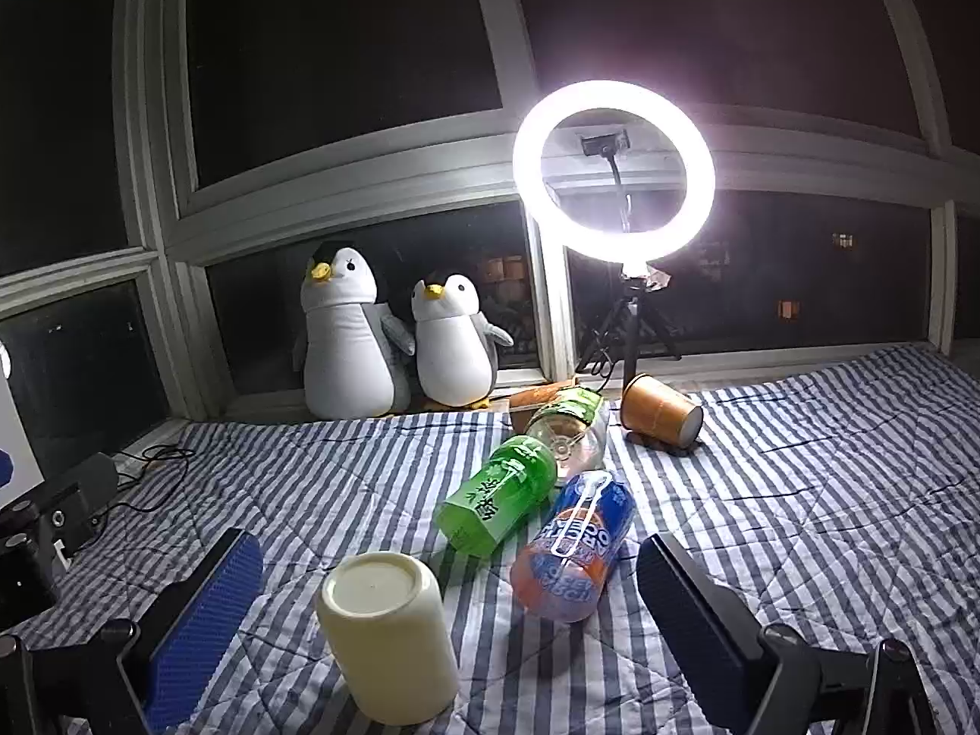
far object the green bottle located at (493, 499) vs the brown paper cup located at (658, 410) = brown paper cup
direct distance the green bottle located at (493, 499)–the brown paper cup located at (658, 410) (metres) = 0.240
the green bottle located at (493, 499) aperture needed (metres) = 0.058
